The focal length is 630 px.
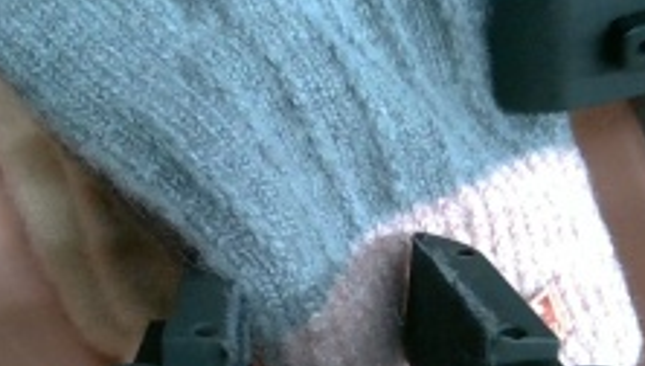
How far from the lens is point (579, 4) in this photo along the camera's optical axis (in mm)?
116

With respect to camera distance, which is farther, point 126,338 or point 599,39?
point 126,338

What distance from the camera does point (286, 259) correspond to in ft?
0.28

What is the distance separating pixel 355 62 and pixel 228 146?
0.03 metres

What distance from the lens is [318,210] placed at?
92 mm

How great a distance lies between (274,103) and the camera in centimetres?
9.4

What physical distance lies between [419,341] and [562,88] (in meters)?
0.06

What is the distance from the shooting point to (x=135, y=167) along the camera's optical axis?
8.1 centimetres

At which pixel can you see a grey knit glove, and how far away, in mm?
[312, 85], 97 mm

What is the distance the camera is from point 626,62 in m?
0.12

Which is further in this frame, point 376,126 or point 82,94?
point 376,126

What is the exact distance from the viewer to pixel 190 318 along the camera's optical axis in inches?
2.91

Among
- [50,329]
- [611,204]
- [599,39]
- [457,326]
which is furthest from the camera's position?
[611,204]

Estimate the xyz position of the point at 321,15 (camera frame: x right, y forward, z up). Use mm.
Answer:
(-1, 102, 26)

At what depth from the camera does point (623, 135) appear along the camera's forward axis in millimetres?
181

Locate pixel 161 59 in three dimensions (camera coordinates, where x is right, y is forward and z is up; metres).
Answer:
(-0.022, 0.087, 0.017)

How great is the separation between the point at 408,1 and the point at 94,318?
0.348ft
